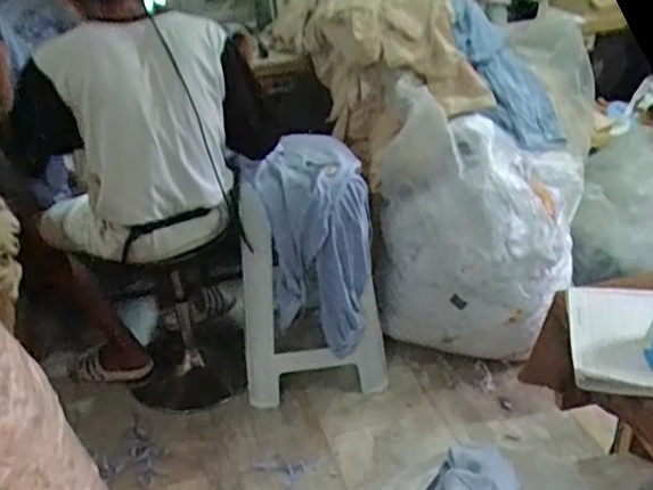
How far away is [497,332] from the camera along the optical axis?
1.849 meters

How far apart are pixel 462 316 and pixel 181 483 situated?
852 mm

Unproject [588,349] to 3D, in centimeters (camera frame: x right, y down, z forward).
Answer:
(25.6, 10.2, 64.7)

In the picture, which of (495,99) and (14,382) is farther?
(495,99)

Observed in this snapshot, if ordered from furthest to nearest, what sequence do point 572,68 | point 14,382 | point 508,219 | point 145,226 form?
point 572,68 → point 508,219 → point 145,226 → point 14,382

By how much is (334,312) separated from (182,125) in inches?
22.79

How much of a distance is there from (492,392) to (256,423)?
0.650 metres

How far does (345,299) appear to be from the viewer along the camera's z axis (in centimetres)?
164.6

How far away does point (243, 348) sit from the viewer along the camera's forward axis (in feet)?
6.250

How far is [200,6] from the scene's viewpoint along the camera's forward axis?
7.932 feet

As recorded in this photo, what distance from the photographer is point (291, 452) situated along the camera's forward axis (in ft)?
5.603

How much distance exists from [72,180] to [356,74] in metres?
0.893

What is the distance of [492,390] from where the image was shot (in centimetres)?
182.6

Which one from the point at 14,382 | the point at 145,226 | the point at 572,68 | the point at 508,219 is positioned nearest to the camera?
the point at 14,382

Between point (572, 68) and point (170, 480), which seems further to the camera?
point (572, 68)

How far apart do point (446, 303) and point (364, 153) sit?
2.029 feet

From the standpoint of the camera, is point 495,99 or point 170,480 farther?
point 495,99

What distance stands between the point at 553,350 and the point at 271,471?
105.5 centimetres

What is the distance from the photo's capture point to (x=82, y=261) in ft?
5.956

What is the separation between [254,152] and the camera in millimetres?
1956

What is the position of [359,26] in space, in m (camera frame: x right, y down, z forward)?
(0.098, -0.644, 1.957)

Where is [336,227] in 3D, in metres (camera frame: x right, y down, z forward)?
(0.025, -0.043, 1.611)

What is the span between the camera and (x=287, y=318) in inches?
67.90
